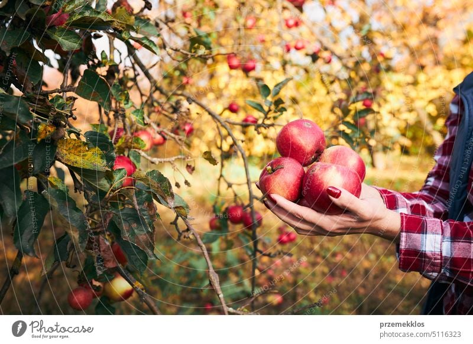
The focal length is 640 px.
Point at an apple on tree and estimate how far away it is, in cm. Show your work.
Location: (127, 166)
Edge pixels: (120, 155), (131, 185)
Size in pixels = √((131 - 120)² + (185 - 155)²) = 32 px
True size ≈ 4.6 cm
Depth = focal length · true size / size in pixels = 640 · 4.6 / 32 = 92.0 cm
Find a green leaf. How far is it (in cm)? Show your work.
Location: (69, 214)
Edge pixels: (51, 183), (86, 243)
Size in pixels = √((86 - 51)² + (243 - 183)²) = 69 px
True size ≈ 8.5 cm
Depth = focal length · true size / size in pixels = 640 · 8.5 / 69 = 78.8 cm
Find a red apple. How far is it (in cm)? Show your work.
Location: (327, 179)
Edge pixels: (303, 195), (357, 174)
Size in pixels = √((357 - 303)² + (195 - 174)²) = 58 px
True size ≈ 8.2 cm
Depth = focal length · true size / size in pixels = 640 · 8.2 / 58 = 90.5 cm
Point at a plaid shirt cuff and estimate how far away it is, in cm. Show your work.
Location: (420, 244)
Edge pixels: (417, 216), (423, 273)
Size in pixels = √((423 - 417)² + (273 - 216)²) = 57 px
True size ≈ 8.3 cm
Depth = focal length · true size / size in pixels = 640 · 8.3 / 57 = 93.2 cm
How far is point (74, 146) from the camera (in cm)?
79.6
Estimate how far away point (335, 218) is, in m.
0.91
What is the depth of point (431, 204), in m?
1.08
